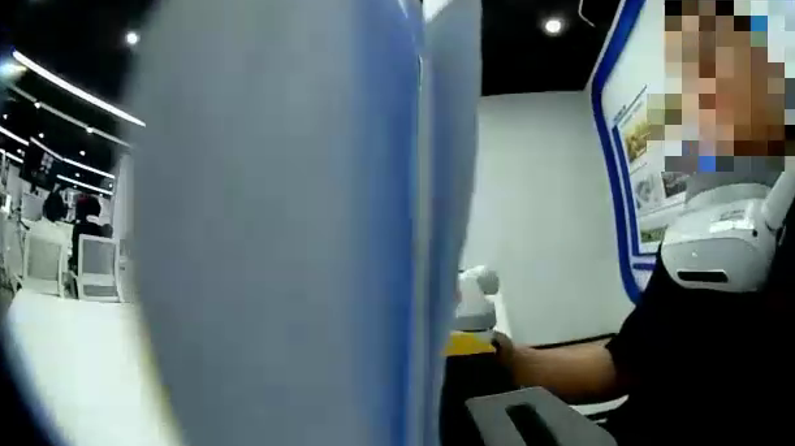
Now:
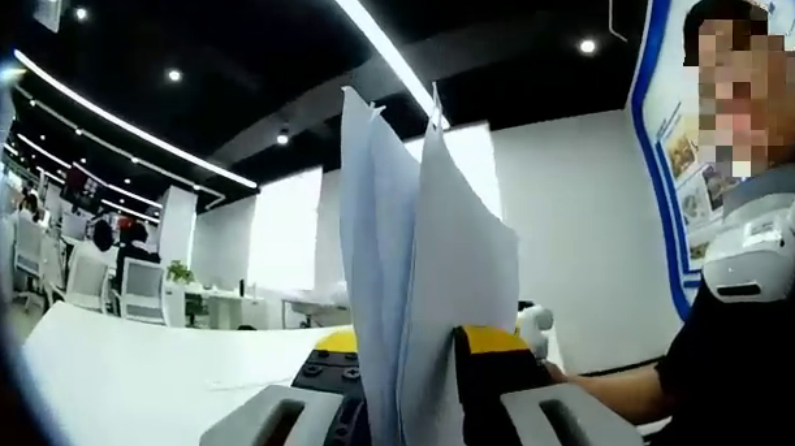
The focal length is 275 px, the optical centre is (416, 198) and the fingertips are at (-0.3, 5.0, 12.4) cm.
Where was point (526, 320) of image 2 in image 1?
[467, 283]
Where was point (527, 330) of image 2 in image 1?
[469, 294]
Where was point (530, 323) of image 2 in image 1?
[472, 286]
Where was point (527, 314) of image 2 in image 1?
[469, 275]
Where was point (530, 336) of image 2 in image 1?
[472, 299]
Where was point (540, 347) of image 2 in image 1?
[487, 315]
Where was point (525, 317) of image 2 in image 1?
[466, 280]
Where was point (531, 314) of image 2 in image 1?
[473, 275]
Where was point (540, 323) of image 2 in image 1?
[484, 286]
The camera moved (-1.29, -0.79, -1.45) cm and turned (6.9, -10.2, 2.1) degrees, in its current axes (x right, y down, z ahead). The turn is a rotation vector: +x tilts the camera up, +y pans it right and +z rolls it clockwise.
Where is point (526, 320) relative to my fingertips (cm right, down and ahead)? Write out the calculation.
Same point in image 1: (467, 283)
Lens distortion: too large to triangulate
Estimated depth ≈ 28.8 cm
Right of the camera ≈ 13.2 cm
Down from the camera ≈ 14.7 cm
From the fingertips = (right, down, depth) − fingertips = (13.2, 14.7, 28.8) − (-0.3, 5.0, 12.4) = (13.5, 9.7, 16.4) cm
Would the fingertips close on that exact spot? no
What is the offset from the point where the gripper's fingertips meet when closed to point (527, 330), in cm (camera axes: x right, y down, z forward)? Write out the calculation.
Same point in image 1: (469, 294)
Lens distortion: too large to triangulate
Estimated depth ≈ 28.2 cm
Right of the camera ≈ 13.3 cm
Down from the camera ≈ 15.9 cm
From the fingertips = (right, down, depth) − fingertips = (13.3, 15.9, 28.2) − (-0.3, 5.0, 12.4) = (13.6, 10.9, 15.8) cm
Would the fingertips close on that exact spot? no
